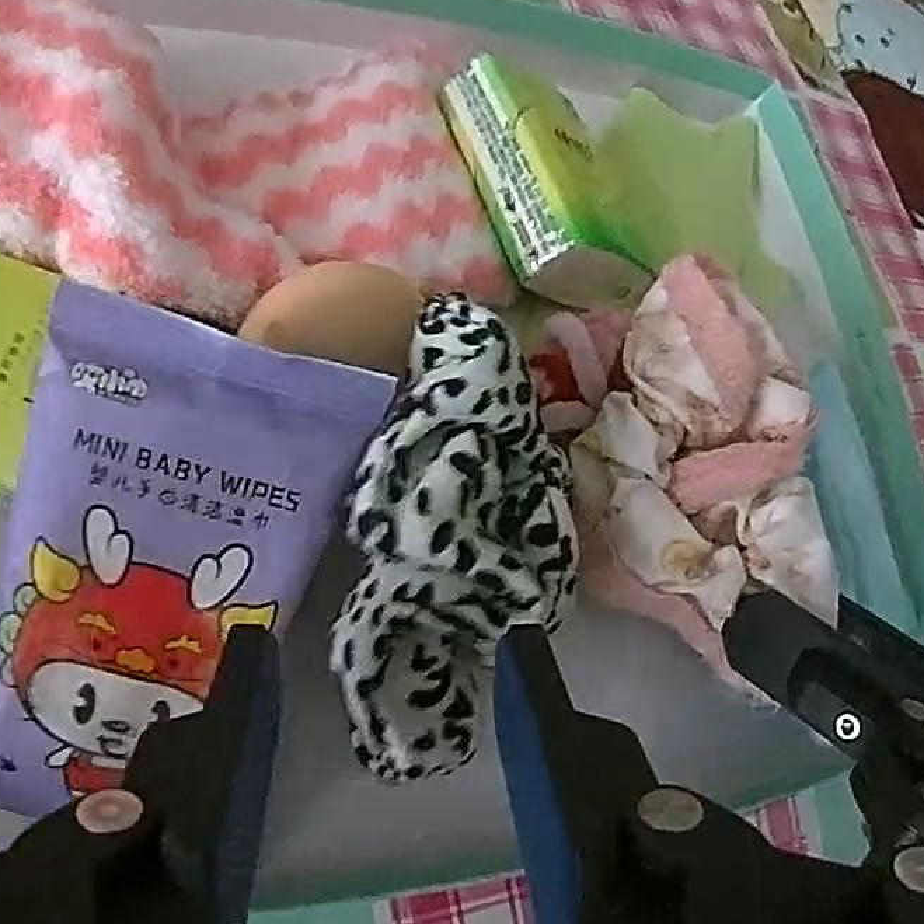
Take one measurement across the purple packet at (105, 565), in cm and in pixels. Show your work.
Physical size ≈ 5.1 cm
Opposite edges: (7, 536), (287, 620)
Size in the image = √((287 − 7)² + (620 − 536)²) = 292 px
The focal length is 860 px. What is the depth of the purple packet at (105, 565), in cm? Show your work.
Distance = focal length × physical size / size in the image = 860 × 5.1 / 292 = 15.0 cm
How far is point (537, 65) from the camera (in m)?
0.26
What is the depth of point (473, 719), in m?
0.15
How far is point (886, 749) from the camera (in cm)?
12.3
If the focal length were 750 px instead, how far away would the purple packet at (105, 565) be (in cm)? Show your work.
Distance = focal length × physical size / size in the image = 750 × 5.1 / 292 = 13.1 cm
